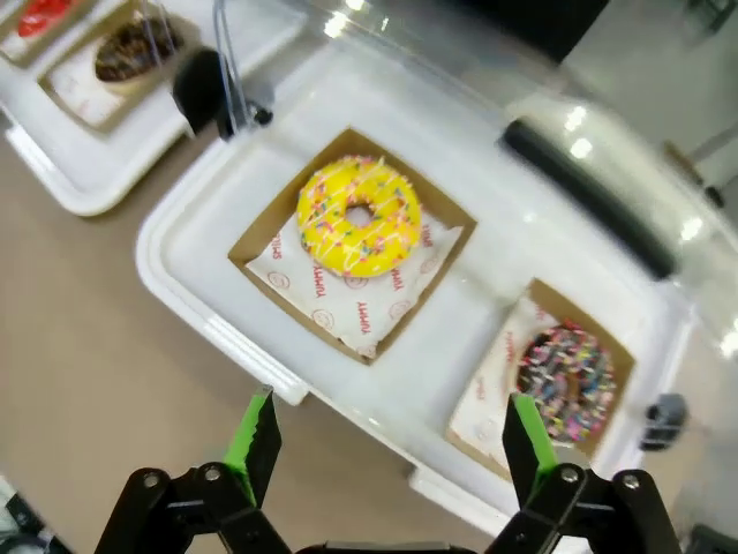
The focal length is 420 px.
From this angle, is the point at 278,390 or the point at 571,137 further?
the point at 278,390

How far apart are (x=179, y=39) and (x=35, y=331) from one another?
0.994 ft

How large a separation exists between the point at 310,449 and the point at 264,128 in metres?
0.26

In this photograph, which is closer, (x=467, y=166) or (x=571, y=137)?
(x=571, y=137)

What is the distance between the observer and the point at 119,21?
1.101ft

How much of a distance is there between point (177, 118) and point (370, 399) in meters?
0.28

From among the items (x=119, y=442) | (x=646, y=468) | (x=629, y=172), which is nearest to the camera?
(x=629, y=172)

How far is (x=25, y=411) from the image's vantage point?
26.5cm

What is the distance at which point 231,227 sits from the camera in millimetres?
310

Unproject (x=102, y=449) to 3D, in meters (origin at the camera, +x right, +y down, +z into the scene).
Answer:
(-0.217, 0.133, 0.271)

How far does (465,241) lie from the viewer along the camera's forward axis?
1.017 ft

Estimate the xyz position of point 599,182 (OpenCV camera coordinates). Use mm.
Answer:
(88, -39, 140)

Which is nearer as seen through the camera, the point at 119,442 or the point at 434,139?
the point at 119,442

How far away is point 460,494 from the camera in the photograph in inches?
10.83

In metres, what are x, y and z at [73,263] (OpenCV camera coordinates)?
(-0.257, -0.019, 0.298)

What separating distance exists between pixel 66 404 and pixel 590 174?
390 mm

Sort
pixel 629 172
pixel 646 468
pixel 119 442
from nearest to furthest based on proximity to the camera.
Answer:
pixel 629 172 < pixel 119 442 < pixel 646 468

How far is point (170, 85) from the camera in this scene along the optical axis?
33.6 centimetres

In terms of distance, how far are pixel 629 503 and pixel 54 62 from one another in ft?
1.78

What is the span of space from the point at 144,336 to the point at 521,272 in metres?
0.31

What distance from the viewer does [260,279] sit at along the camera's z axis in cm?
29.4

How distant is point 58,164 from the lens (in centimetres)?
30.2

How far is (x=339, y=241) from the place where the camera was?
0.29 m
